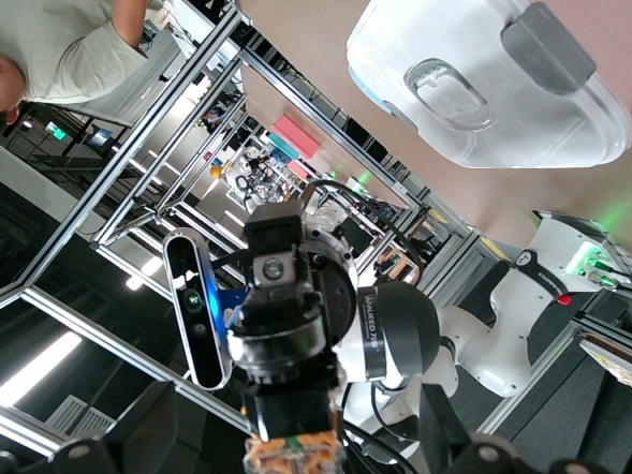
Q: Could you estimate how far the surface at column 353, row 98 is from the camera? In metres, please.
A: Depth: 1.257 metres.
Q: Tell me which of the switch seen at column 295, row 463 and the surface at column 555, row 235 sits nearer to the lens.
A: Going with the switch seen at column 295, row 463.
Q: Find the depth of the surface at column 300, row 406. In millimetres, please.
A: 234 millimetres from the camera.
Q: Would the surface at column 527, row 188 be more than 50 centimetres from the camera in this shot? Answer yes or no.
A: yes
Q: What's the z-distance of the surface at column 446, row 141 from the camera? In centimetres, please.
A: Maybe 53.1 centimetres.
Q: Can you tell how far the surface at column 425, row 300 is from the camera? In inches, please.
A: Its depth is about 15.8 inches.
